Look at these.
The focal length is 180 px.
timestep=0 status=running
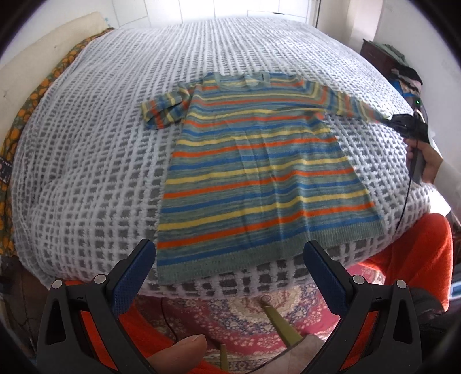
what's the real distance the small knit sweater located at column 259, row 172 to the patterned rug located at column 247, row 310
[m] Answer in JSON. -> {"value_m": 0.597}
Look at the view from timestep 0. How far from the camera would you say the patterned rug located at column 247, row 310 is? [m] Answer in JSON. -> {"value_m": 0.603}
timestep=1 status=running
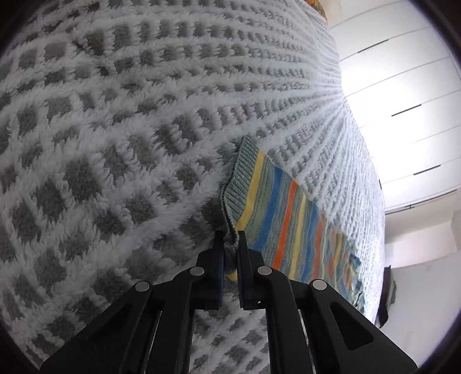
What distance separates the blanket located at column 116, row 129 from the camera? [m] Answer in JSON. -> {"value_m": 0.078}
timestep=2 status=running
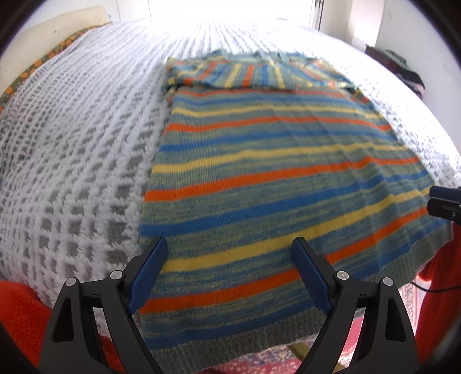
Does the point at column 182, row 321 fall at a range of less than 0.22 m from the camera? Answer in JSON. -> {"value": true}
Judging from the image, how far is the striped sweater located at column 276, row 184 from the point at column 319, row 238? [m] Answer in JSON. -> {"value_m": 0.054}
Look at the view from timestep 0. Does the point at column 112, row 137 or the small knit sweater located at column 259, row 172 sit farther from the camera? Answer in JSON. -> {"value": "point at column 112, row 137"}
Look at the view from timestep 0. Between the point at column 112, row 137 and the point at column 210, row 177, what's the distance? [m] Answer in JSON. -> {"value_m": 0.312}
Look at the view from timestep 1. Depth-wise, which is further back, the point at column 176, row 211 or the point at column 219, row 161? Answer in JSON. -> {"value": "point at column 219, row 161"}
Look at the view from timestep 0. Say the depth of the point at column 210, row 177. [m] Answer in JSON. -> {"value_m": 0.296}
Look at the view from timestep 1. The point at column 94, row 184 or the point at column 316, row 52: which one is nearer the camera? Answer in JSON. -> {"value": "point at column 94, row 184"}
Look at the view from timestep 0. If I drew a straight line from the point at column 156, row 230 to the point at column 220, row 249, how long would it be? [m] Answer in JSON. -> {"value_m": 0.105}
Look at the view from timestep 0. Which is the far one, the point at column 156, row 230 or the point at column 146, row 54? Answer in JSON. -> {"value": "point at column 146, row 54"}
